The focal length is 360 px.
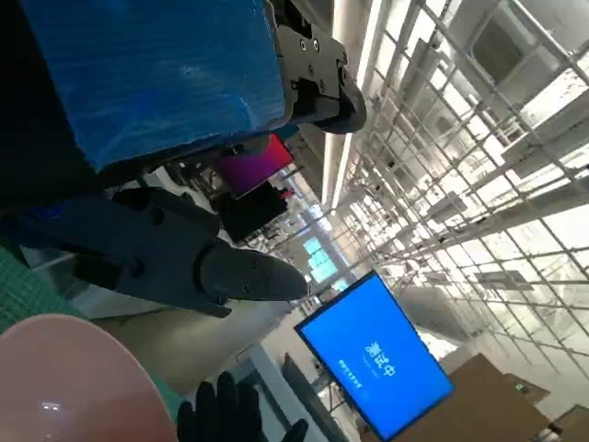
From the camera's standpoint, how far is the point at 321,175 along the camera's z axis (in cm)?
583.7

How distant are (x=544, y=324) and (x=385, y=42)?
12.446 ft

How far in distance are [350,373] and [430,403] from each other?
302mm

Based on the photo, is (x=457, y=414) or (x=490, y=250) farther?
(x=490, y=250)

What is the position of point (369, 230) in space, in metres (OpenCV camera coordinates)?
(1.274, 0.122, 6.046)

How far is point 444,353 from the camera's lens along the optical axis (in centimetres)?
501.3

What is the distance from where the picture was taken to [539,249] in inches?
150.25

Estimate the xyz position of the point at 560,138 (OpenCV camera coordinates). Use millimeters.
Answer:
(2060, -652, 2748)

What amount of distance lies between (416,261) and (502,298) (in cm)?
146.7

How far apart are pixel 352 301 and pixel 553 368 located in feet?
15.486

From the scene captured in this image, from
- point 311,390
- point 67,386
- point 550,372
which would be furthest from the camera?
point 550,372

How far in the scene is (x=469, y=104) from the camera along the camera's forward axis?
3.410 meters

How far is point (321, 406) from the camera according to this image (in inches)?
43.31

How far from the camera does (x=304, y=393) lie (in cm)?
106.5

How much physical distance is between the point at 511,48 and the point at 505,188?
58.96 inches

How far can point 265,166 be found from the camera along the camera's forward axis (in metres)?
1.664

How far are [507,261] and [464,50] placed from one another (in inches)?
105.78

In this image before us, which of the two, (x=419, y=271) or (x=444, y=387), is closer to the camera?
(x=444, y=387)

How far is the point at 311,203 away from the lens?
5.762 meters

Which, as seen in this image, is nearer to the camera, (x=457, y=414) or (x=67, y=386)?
(x=67, y=386)

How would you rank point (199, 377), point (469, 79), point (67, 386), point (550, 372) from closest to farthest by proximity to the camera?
point (67, 386), point (199, 377), point (469, 79), point (550, 372)

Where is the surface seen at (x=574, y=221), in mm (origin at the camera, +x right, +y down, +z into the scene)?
(2529, -17, 3209)

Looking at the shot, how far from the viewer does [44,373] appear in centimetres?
30.3
